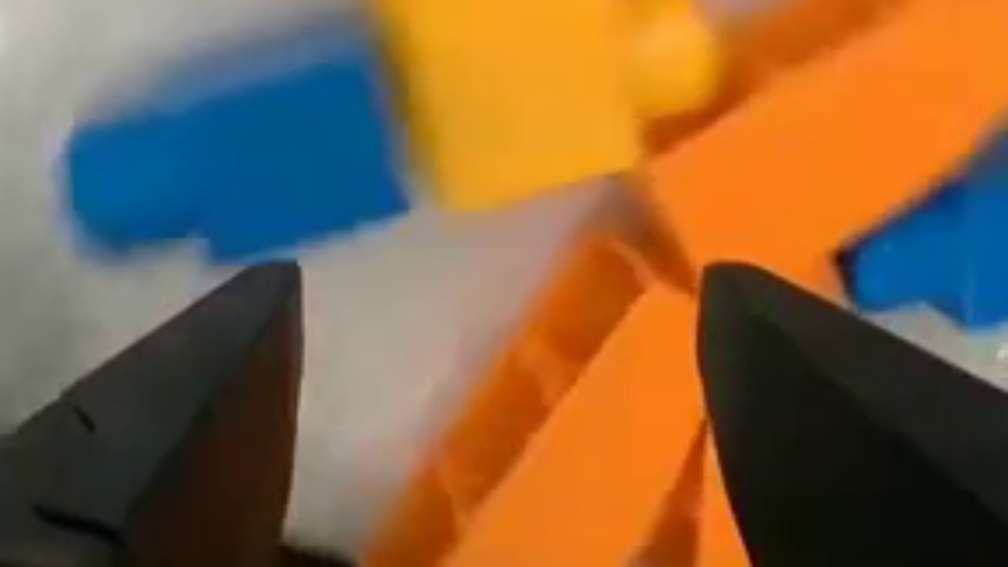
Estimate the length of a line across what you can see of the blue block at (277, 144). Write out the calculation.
Physical size ≈ 6.1 cm
Edge pixels: (70, 211), (393, 107)
Apparent size = √((393 − 70)² + (211 − 107)²) = 339 px
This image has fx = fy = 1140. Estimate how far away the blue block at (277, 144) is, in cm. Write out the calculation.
Depth = focal length × physical size / apparent size = 1140 × 6.1 / 339 = 20.5 cm
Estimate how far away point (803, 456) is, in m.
0.083
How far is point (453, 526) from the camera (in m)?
0.231
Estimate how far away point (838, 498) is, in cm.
7.7
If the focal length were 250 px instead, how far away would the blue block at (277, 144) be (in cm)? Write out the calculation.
Depth = focal length × physical size / apparent size = 250 × 6.1 / 339 = 4.5 cm
